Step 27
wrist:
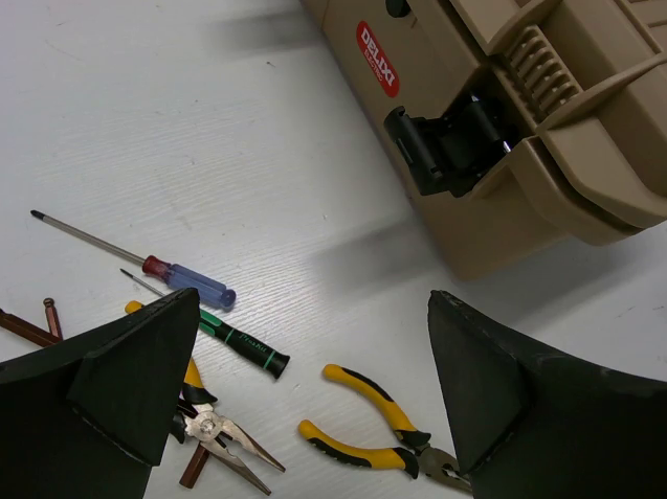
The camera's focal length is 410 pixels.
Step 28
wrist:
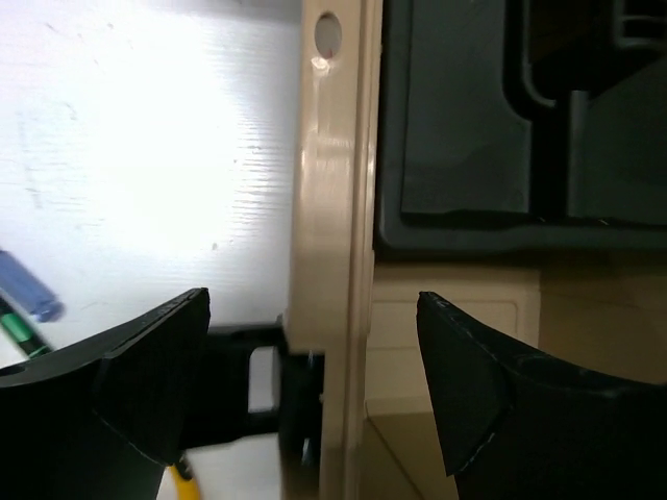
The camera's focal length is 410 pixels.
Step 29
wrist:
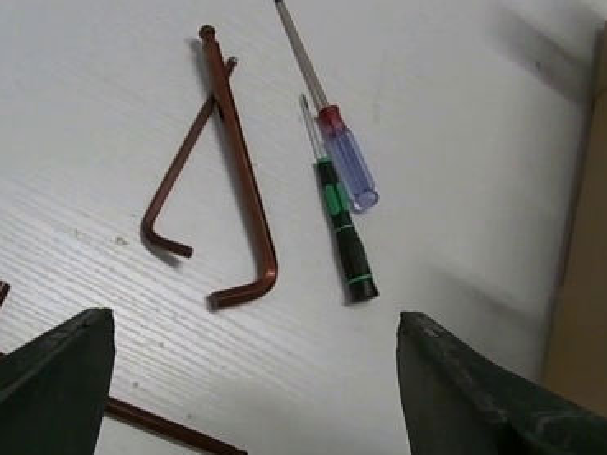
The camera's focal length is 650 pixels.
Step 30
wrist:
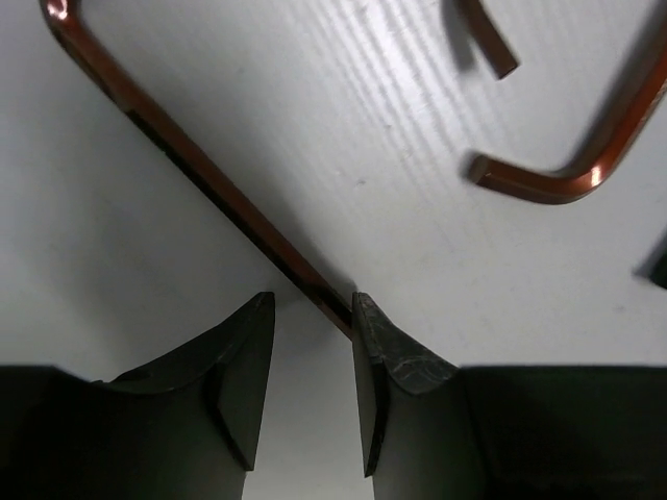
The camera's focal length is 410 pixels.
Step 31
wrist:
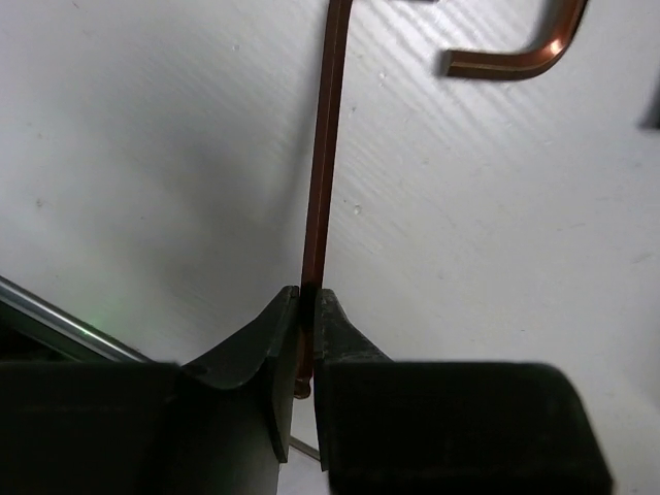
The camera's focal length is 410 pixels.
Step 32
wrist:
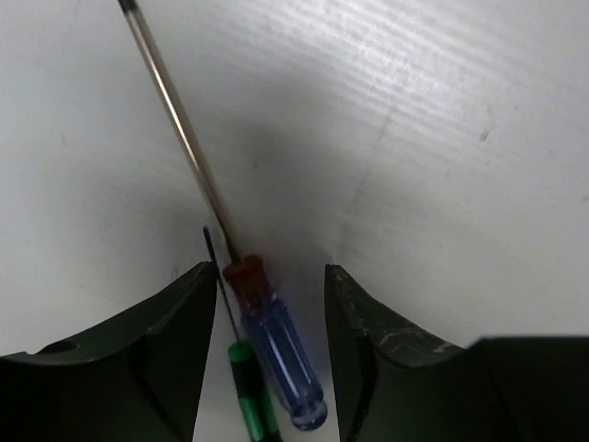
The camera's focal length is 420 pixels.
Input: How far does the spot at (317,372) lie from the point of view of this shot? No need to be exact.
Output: The spot at (317,372) sits about 17 cm away.
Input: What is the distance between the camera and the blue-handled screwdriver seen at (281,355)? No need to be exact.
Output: I'd estimate 15 cm.
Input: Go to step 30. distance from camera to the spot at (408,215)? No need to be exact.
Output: Its depth is about 14 cm.
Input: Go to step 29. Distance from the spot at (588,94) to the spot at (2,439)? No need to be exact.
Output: I get 61 cm.
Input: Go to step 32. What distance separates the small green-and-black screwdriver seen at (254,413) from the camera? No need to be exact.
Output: 16 cm or so.
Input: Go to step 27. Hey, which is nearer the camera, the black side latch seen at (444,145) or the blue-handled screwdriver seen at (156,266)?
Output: The black side latch is closer.
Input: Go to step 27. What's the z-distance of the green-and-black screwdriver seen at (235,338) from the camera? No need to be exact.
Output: It's about 30 cm away.
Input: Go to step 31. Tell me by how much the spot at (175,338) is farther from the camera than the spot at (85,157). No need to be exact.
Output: That's about 4 cm.
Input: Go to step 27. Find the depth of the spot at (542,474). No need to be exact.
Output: It's about 7 cm away.
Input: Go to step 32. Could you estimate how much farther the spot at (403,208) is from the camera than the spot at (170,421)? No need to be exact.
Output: Close to 5 cm.
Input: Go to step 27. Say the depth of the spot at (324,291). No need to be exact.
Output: Around 35 cm.
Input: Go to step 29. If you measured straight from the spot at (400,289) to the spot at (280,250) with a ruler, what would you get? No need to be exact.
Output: Straight line: 9 cm.
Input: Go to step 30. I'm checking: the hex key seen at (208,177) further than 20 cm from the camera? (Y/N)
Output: N.
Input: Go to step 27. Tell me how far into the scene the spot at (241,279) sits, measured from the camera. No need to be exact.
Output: Looks like 33 cm.
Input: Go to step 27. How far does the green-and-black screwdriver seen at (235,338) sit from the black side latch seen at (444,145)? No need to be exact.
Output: The distance is about 20 cm.
